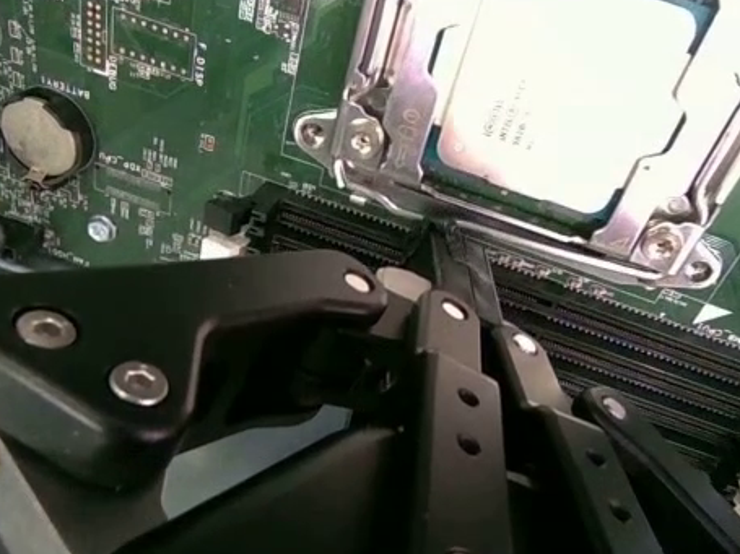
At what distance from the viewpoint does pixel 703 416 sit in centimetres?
16.2

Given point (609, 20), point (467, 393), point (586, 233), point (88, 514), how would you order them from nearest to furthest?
point (88, 514)
point (467, 393)
point (609, 20)
point (586, 233)

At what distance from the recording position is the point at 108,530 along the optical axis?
0.068 meters

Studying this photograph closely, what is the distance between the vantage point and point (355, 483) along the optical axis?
0.080 m

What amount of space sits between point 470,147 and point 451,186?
0.48 inches

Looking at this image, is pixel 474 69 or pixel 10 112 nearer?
pixel 474 69

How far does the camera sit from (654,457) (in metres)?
0.105

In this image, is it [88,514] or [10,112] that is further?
[10,112]

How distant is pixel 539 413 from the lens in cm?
10.2

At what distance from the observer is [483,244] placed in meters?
0.154

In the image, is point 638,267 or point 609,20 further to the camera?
point 638,267

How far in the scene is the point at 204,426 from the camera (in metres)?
0.095

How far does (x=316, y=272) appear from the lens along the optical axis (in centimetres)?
11.0

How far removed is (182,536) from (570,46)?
0.107m

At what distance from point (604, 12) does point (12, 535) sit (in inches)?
4.81

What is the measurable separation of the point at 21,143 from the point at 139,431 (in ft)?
0.415

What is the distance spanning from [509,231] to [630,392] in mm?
56

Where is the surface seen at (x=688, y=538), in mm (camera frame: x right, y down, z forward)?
(49, 40, 94)

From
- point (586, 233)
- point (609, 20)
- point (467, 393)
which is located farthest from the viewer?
point (586, 233)

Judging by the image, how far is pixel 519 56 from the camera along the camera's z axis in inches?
4.95

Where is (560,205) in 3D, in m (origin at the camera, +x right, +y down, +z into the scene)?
(0.042, -0.016, 0.140)

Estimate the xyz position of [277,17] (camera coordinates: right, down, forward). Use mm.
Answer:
(-20, -56, 142)

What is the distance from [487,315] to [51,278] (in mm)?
78
